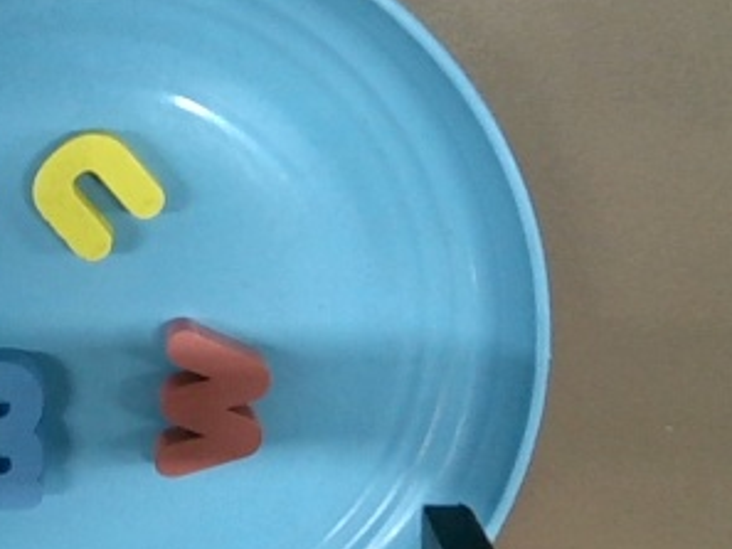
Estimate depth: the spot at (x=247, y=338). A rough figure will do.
Roughly 22 cm.
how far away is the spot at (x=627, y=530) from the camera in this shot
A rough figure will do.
Estimated at 26 cm.
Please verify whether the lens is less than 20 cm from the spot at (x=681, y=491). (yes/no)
no
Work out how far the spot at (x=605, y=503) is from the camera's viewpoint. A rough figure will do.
The camera is 26 cm from the spot at (x=605, y=503).
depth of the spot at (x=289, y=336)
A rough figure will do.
About 22 cm from the camera.
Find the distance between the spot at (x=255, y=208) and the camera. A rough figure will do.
Close to 21 cm.
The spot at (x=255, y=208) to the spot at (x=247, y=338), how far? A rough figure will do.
About 3 cm apart.
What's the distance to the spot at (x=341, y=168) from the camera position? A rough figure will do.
21 cm.
